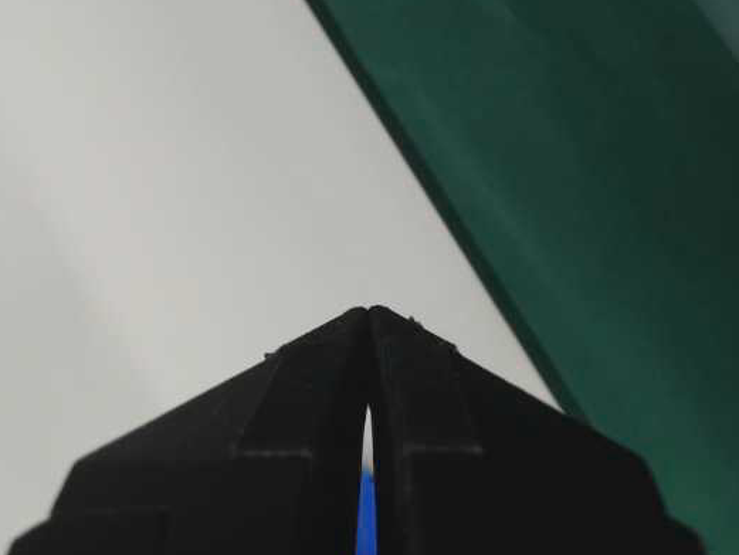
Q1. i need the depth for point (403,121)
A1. Depth: 36.6 cm.

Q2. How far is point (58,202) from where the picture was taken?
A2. Around 35.6 cm.

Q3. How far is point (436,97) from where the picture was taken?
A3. It's roughly 37.0 cm from the lens.

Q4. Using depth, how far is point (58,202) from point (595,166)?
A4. Just about 20.8 cm.

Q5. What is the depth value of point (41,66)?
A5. Around 37.3 cm.

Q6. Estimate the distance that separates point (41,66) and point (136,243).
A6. I get 8.6 cm.

